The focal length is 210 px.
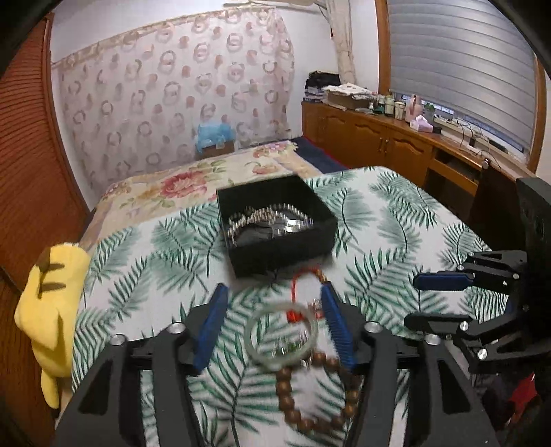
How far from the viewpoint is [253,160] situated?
4.063ft

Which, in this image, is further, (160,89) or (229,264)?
(160,89)

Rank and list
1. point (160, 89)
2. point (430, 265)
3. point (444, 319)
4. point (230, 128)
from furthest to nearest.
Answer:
point (230, 128) → point (160, 89) → point (430, 265) → point (444, 319)

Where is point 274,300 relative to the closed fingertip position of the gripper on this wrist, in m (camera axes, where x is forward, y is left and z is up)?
(0.094, 0.000, -0.038)

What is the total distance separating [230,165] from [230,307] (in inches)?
44.29

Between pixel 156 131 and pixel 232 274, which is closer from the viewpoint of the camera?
pixel 232 274

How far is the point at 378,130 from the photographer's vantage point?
4.240 ft

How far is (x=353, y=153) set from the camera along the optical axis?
5.327 ft

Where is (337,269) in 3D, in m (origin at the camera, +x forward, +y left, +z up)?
(0.251, -0.076, -0.043)

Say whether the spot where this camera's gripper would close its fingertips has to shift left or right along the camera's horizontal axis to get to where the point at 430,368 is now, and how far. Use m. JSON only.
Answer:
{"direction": "right", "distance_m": 0.054}

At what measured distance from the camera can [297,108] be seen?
201.6 cm

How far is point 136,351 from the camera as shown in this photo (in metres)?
0.06

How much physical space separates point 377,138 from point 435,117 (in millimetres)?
559

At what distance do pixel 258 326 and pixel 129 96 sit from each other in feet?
6.90

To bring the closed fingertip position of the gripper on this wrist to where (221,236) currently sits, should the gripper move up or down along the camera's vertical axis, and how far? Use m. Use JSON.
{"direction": "up", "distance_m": 0.031}

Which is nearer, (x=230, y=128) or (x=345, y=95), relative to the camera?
(x=345, y=95)

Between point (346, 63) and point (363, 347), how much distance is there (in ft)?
7.67

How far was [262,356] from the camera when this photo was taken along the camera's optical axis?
16.6cm

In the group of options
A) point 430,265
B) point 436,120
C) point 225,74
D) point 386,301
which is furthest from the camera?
point 225,74

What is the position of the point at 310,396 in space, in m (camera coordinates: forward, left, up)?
(0.143, -0.031, -0.143)

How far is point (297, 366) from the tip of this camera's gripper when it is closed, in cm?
9.7

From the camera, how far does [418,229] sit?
0.30m

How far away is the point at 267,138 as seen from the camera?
205.9 cm

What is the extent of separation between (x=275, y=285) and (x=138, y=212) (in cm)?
93.8

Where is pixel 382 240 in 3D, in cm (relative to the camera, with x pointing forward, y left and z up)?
(28.2, -15.7, -1.0)

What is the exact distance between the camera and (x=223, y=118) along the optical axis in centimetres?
180.0

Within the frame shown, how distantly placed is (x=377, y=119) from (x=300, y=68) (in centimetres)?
111.4
